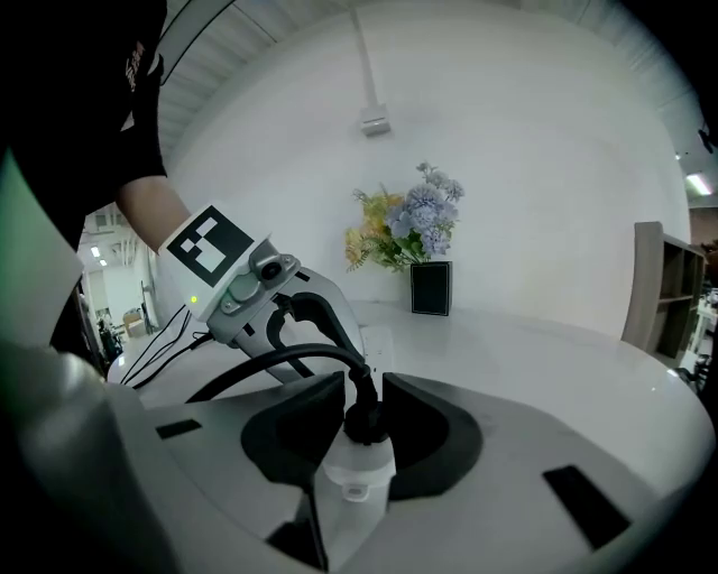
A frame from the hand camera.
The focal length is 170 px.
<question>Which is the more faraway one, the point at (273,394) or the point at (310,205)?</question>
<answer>point at (310,205)</answer>
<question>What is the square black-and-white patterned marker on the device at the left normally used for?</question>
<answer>Such a marker normally lets a camera track the position and orientation of the thing it is attached to.</answer>
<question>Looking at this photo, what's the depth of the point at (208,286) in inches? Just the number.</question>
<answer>4.1</answer>
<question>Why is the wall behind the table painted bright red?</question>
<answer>The wall behind the table isn't red; it is white.</answer>
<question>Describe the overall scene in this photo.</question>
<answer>A gripper with black pads holds a black cable end with a white piece beneath it, above a white table. Another gripper-like device with a black-and-white square marker is at the left, beside a person's arm. Artificial-looking flowers in a dark container stand near a plain wall, with a shelf unit off to the right.</answer>
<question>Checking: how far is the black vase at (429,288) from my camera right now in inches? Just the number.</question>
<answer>14.7</answer>
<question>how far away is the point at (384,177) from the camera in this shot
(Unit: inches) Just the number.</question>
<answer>18.0</answer>
